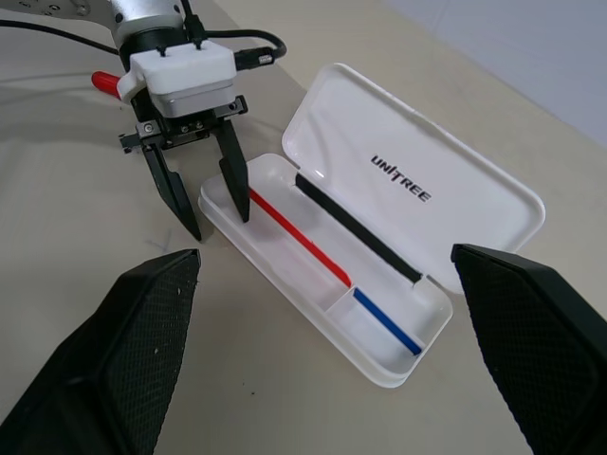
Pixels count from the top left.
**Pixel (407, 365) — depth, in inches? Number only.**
9.3

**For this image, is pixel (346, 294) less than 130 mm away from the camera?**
No

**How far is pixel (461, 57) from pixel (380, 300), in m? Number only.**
0.545

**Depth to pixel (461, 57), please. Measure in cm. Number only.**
63.6

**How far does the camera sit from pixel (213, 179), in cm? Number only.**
29.6

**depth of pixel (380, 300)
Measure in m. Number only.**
0.275

